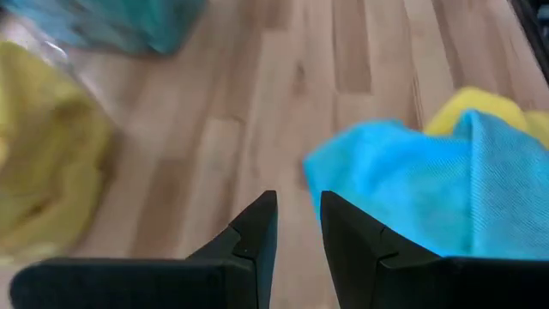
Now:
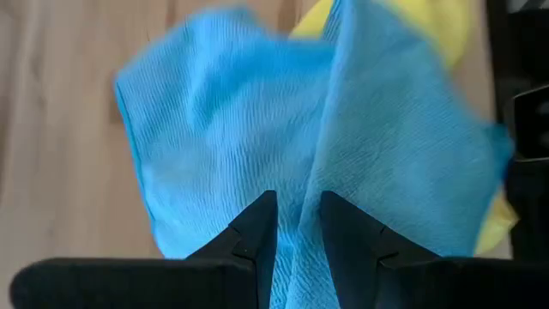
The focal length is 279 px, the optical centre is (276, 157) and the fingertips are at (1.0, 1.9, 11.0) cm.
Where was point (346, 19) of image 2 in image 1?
[476, 125]
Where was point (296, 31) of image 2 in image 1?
[427, 131]
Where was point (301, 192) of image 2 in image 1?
[464, 233]
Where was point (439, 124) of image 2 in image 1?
out of view
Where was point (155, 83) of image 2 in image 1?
[333, 164]
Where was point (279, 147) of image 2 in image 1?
[439, 201]
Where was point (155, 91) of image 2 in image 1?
[333, 168]
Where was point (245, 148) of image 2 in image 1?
[410, 203]
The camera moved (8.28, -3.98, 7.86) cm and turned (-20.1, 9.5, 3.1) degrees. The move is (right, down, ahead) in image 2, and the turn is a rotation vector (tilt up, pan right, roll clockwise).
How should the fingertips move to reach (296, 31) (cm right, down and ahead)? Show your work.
Match in image 1: (427, 131)
Lens distortion: small
With the camera's turn undone = (427, 131) rotated by (20.1, -9.5, -3.1) degrees = (379, 23)
Parallax in x = 379 - 296 = 83 px
Pixels from centre = 379 - 276 = 103 px
Depth = (focal length * move right - pixels from centre * move ahead) / parallax = (279 * 8.28 - 103 * 7.86) / 83 = (2310.12 - 809.58) / 83 = 1500.54 / 83 = 18.1 cm
Right of the camera = (x - centre x) * depth / focal length = (296 - 276) * 18.1 / 279 = 1.3 cm
Down from the camera = (y - centre y) * depth / focal length = (31 - 157) * 18.1 / 279 = -8.2 cm
From the fingertips = (right, down, depth) - fingertips = (1.3, -8.2, 18.1) - (1.0, 1.9, 11.0) = (0.3, -10.1, 7.1) cm
Between the fingers? no
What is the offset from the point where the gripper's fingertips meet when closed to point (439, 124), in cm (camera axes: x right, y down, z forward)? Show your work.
Match in image 1: out of view, so can't triangulate
Estimated depth ~ 13.1 cm
Right of the camera = (x - centre x) * depth / focal length = (439 - 276) * 13.1 / 279 = 7.7 cm
Down from the camera = (y - centre y) * depth / focal length = (124 - 157) * 13.1 / 279 = -1.5 cm
From the fingertips = (right, down, depth) - fingertips = (7.7, -1.5, 13.1) - (1.0, 1.9, 11.0) = (6.7, -3.4, 2.1) cm
Between the fingers? no
